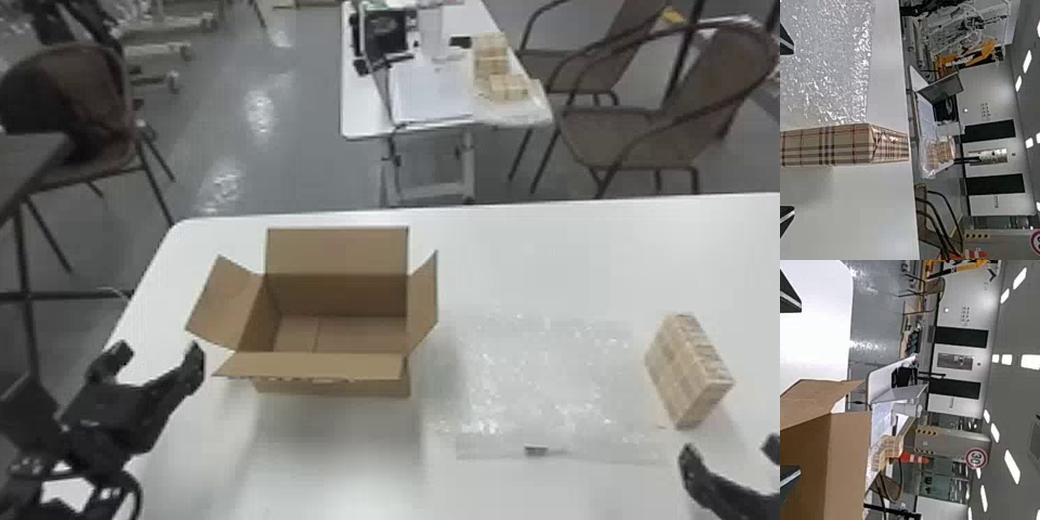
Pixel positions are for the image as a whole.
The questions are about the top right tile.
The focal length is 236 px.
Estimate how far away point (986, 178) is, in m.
6.381
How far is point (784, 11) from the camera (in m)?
0.251
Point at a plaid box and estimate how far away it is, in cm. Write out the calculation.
Position in the image: (827, 145)
Opposite edges: (835, 125), (837, 164)
Size in pixels = sqrt((837 - 835)^2 + (164 - 125)^2) = 39 px
Real size ≈ 3.1 cm
Depth = focal length * real size / size in pixels = 236 * 3.1 / 39 = 18.8 cm
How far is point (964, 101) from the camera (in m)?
6.536
